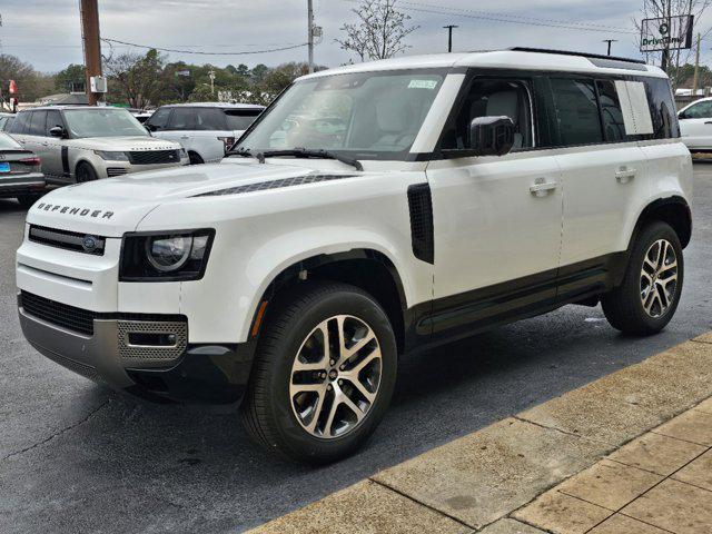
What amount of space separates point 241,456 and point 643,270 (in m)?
3.28

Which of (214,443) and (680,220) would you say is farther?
(680,220)

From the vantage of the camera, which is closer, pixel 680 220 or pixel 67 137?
pixel 680 220

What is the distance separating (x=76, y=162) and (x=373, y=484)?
485 inches

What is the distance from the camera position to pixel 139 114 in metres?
26.8

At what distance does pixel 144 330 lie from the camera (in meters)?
3.30

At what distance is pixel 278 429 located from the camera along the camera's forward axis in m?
3.46

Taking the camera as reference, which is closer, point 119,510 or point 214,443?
point 119,510

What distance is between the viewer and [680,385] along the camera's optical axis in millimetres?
4652

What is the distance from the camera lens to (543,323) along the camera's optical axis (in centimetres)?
643

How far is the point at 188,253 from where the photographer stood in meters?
3.28

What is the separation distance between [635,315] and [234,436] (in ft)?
10.1

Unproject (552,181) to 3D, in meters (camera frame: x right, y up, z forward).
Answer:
(1.17, 0.51, 4.75)

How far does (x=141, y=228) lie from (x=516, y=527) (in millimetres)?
1901

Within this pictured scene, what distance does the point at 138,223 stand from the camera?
3311 millimetres

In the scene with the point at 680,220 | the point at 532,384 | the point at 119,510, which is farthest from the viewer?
the point at 680,220

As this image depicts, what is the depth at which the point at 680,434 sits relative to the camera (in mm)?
3867

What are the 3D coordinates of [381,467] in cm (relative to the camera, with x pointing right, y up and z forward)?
(12, -94, 372)

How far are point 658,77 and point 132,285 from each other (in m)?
4.38

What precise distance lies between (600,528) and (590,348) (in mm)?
2846

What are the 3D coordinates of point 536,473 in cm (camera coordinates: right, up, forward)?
(80, -91, 353)

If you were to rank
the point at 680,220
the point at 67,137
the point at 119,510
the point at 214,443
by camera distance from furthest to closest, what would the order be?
the point at 67,137 → the point at 680,220 → the point at 214,443 → the point at 119,510

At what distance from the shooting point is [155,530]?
317cm
